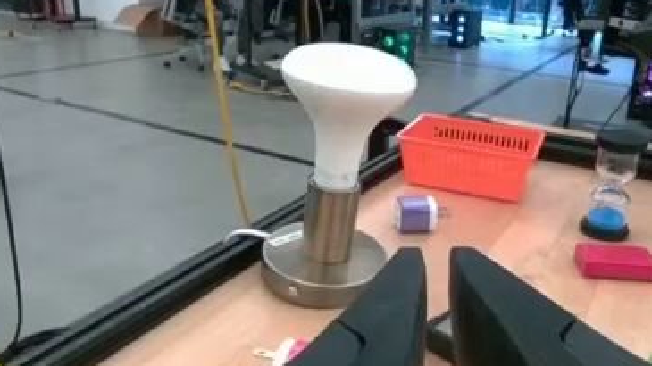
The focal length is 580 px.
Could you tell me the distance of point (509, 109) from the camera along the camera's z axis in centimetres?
323.1

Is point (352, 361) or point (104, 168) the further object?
point (104, 168)

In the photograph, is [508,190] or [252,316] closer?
[252,316]

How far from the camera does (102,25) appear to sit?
615.5 cm

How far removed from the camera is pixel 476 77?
13.100 ft

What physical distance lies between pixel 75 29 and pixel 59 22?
20.6 cm

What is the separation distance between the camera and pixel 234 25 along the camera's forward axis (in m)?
4.56

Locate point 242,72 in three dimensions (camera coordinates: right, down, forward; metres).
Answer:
(-0.625, -0.842, 4.450)

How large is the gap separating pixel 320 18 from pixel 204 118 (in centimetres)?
121.5

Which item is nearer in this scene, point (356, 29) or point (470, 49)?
point (356, 29)

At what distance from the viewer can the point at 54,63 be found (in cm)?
492.7

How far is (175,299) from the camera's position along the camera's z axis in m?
0.42

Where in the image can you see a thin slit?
[440,329]

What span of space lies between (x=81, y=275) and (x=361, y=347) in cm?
205.2

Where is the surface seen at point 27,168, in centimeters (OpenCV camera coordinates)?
(-137.5, -6.8, 281.2)

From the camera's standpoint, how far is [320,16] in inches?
164.93

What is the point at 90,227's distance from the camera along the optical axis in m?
2.27

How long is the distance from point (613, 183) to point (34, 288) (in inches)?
71.72
